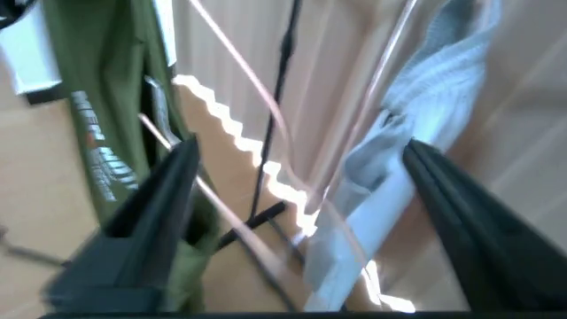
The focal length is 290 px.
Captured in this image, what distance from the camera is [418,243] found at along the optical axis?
0.883 meters

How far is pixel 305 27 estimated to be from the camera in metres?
0.833

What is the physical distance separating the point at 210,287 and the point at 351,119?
781mm

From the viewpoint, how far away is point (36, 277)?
3.285 feet

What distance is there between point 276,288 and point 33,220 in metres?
1.004

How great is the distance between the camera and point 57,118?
1.501m

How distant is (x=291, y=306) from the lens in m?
1.046

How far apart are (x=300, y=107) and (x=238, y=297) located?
0.719 metres

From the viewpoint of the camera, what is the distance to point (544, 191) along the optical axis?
577 millimetres

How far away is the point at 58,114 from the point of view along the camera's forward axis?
151.8cm

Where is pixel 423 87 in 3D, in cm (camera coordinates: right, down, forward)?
(17.8, -9.0, 35.9)

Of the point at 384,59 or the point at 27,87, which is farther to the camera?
the point at 27,87

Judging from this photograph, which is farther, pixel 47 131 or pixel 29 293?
pixel 47 131

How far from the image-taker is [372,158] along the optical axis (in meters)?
0.402

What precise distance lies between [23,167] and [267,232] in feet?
3.737

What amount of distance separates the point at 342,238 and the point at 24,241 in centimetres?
126.2

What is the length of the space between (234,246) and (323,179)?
0.452 meters

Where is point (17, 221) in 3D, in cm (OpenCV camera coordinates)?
(-104.0, 24.6, 112.1)

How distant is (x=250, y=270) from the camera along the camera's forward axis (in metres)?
1.110

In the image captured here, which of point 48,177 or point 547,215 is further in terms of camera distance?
point 48,177

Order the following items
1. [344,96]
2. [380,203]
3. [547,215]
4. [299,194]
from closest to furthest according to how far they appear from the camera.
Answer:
[380,203] < [547,215] < [344,96] < [299,194]

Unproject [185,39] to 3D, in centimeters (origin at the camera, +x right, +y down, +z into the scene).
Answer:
(-44.0, -54.9, 131.3)

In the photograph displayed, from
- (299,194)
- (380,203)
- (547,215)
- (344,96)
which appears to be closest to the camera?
(380,203)
